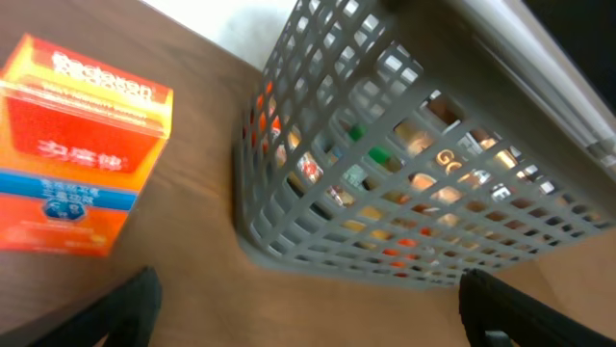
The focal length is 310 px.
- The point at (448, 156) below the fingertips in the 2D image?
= no
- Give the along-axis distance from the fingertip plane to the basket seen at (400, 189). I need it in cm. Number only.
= 11.8
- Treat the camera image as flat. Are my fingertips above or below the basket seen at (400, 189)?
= below
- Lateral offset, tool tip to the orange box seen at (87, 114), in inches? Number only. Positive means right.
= -4.1
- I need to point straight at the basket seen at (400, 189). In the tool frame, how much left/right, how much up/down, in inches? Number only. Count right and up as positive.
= 2.5, -1.3
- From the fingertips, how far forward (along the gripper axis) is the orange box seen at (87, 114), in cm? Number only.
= 7.2
